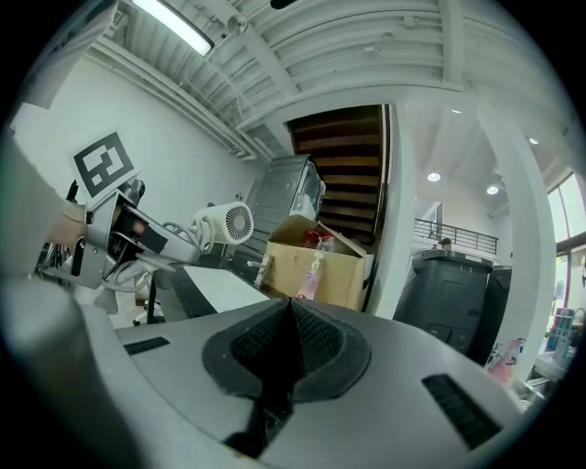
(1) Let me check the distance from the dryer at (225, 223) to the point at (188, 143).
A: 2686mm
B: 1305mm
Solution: A
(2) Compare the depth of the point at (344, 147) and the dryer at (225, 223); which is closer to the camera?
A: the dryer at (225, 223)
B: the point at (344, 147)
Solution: A
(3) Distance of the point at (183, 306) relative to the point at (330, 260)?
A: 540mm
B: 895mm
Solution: A
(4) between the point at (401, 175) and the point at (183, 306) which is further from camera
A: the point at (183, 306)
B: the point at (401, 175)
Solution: B
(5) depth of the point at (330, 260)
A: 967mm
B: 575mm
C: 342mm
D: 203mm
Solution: B
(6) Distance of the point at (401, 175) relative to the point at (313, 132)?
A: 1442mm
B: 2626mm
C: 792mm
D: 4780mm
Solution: A
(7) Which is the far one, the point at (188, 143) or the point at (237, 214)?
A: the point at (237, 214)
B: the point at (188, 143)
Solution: B
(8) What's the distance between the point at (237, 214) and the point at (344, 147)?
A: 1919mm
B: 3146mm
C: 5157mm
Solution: A
